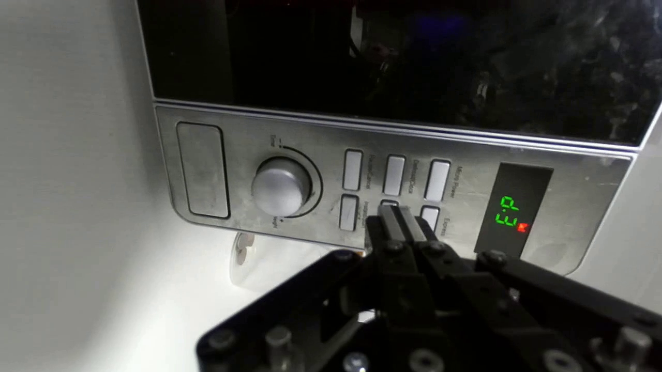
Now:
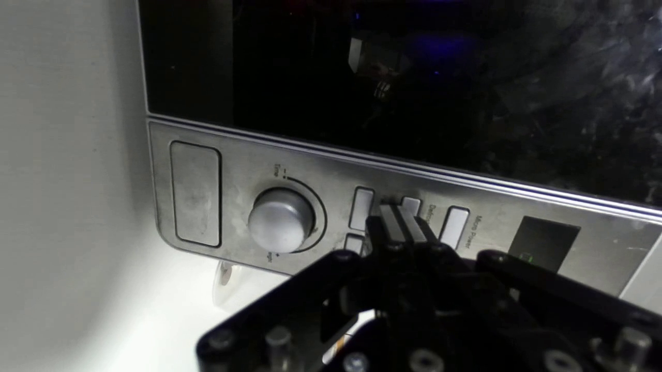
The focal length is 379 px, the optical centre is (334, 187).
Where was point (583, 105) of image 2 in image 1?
[543, 53]
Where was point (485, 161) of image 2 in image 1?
[459, 114]
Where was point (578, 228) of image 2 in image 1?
[551, 169]
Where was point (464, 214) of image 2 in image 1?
[446, 165]
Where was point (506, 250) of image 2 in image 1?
[487, 198]
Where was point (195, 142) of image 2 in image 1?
[198, 121]
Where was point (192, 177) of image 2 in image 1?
[199, 155]
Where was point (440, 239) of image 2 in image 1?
[427, 192]
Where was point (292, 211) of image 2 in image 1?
[290, 176]
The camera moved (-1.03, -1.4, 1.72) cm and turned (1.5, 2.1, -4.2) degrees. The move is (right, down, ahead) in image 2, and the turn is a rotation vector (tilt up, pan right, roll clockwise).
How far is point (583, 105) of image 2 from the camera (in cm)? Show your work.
In image 1: (543, 53)
Lens distortion: small
With the camera's turn undone = (543, 53) rotated by (-1.5, -2.1, 4.2) degrees = (532, 81)
Disparity in x = 532 - 583 = -51 px
Pixels from centre = 532 - 334 = 198 px
Depth = (focal length * move right - pixels from centre * move ahead) / disparity = (379 * (-1.03) - 198 * 1.72) / (-51) = (-390.37 - 340.56) / (-51) = -730.93 / (-51) = 14.3 cm
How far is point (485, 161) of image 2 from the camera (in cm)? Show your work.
In image 1: (459, 114)
Lens distortion: small
With the camera's turn undone = (459, 114) rotated by (-1.5, -2.1, 4.2) degrees = (448, 134)
Disparity in x = 448 - 485 = -37 px
Pixels from centre = 448 - 334 = 114 px
Depth = (focal length * move right - pixels from centre * move ahead) / disparity = (379 * (-1.03) - 114 * 1.72) / (-37) = (-390.37 - 196.08) / (-37) = -586.45 / (-37) = 15.9 cm
